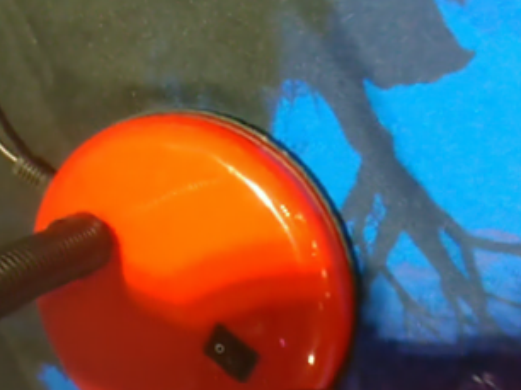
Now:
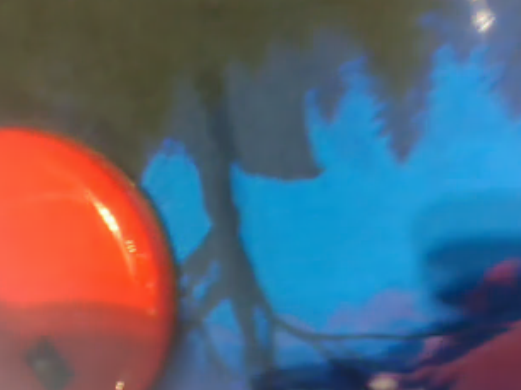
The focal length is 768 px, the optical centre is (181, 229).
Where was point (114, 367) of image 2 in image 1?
[300, 339]
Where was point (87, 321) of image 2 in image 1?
[257, 295]
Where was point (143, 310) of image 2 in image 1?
[315, 274]
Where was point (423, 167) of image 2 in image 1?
out of view
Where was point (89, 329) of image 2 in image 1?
[261, 304]
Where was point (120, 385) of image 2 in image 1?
[311, 358]
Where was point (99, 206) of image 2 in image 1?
[239, 176]
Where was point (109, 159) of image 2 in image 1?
[234, 122]
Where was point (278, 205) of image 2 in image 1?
[430, 112]
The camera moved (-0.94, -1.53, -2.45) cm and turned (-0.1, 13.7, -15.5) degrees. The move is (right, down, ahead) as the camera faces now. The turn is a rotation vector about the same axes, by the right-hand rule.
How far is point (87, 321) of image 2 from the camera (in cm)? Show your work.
Same point in image 1: (257, 295)
Lens distortion: small
Corrected for the turn = (257, 295) rotated by (0.1, -13.7, 15.5) degrees = (54, 287)
Parallax in y = 287 - 321 = -34 px
Pixels from centre = 287 - 229 = 58 px
Depth = (focal length * move down - pixels from centre * move ahead) / parallax = (768 * (-1.53) - 58 * (-2.45)) / (-34) = (-1175.04 - (-142.1)) / (-34) = -1032.94 / (-34) = 30.4 cm
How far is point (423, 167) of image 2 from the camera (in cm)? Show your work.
Same point in image 1: out of view, so can't triangulate
Depth ~ 27.8 cm
